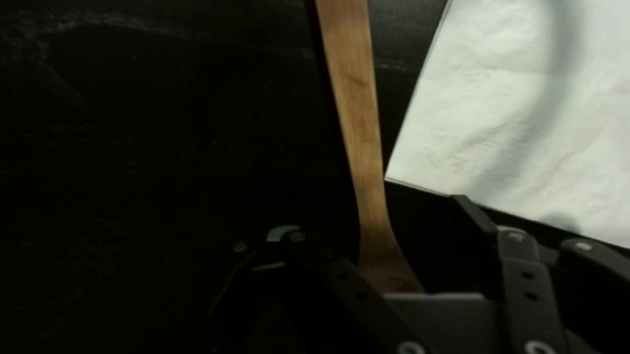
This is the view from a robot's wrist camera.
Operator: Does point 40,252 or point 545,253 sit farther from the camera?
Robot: Point 40,252.
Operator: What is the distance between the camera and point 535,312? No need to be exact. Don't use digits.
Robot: Eight centimetres.
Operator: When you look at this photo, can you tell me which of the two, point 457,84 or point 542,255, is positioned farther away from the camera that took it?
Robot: Point 457,84.
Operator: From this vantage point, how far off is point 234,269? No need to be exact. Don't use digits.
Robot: Ten centimetres.
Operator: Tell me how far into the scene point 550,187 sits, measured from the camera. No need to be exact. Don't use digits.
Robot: Seventeen centimetres.
